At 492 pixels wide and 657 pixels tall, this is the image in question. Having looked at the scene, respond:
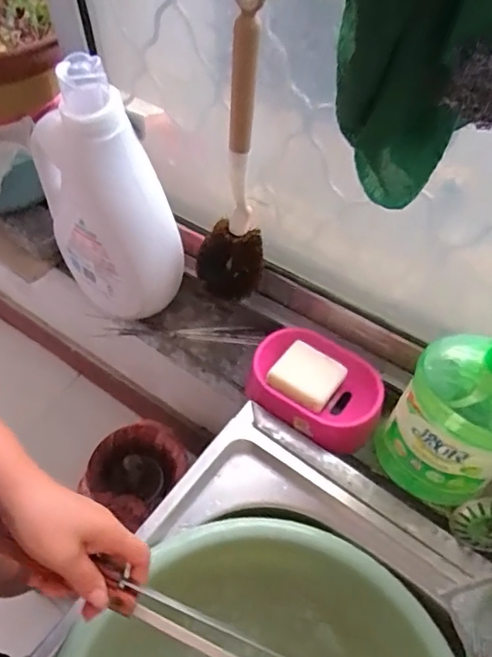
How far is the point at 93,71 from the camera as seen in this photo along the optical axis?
1.643 ft

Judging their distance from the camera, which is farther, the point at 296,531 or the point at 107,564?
the point at 296,531

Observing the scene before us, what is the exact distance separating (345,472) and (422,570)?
0.12m

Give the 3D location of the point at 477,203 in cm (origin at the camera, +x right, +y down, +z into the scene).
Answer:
(26.6, -14.1, 64.4)

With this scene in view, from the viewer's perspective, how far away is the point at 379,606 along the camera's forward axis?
1.713ft

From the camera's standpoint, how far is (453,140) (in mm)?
591

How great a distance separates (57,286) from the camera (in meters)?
1.24

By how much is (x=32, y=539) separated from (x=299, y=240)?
60.1 cm

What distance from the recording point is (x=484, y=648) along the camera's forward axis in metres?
0.34

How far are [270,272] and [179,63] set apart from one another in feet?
1.05

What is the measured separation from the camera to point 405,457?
0.54 meters

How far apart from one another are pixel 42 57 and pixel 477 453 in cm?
66.9

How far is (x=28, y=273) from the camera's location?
77.5 cm

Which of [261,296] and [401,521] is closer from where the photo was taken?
[401,521]

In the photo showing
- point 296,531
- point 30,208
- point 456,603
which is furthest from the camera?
point 30,208

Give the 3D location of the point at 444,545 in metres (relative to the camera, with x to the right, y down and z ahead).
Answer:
(0.199, 0.221, 0.531)

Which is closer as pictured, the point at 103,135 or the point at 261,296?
the point at 103,135

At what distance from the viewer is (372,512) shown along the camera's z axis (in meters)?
0.55

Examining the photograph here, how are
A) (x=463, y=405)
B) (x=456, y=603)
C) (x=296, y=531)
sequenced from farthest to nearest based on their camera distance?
(x=296, y=531), (x=463, y=405), (x=456, y=603)

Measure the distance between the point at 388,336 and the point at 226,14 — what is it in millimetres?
417

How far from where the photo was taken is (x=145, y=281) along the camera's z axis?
2.069 ft

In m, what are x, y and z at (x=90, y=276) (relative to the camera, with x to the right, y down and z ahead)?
(-0.206, -0.065, 0.676)

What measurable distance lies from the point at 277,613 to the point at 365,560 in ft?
0.39
